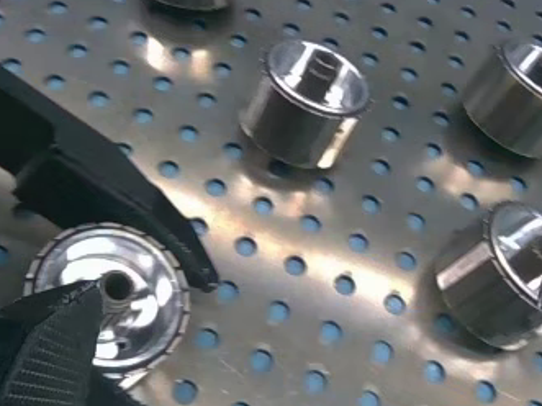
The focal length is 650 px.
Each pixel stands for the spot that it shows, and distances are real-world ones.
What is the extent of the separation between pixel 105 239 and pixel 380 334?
0.087m

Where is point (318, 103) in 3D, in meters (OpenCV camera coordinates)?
(0.013, -0.029, 0.190)

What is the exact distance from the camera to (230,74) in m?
0.232

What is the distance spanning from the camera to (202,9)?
0.764ft

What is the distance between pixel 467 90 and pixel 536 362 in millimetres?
102

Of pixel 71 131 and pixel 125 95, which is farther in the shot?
pixel 125 95

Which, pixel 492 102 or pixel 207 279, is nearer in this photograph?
pixel 207 279

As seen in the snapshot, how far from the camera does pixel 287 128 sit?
0.647ft

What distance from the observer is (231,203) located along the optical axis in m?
0.203

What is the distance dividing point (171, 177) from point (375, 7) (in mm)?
124

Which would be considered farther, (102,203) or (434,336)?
(434,336)

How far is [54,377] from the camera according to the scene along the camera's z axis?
0.270 ft

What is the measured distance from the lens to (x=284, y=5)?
258mm

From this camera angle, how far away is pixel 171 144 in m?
0.209

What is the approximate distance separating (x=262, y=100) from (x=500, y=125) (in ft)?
0.300

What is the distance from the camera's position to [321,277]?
197 mm

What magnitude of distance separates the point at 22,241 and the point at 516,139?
17.0cm

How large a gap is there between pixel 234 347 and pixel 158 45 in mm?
114

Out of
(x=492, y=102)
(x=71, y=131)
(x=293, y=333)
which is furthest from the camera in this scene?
(x=492, y=102)

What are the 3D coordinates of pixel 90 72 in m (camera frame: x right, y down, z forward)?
(-0.061, -0.044, 0.218)

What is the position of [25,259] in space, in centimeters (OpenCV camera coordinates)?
(-6.8, 1.5, 17.5)

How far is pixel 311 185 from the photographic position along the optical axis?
0.703 ft

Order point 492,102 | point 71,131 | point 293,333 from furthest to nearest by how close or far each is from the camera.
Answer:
1. point 492,102
2. point 293,333
3. point 71,131
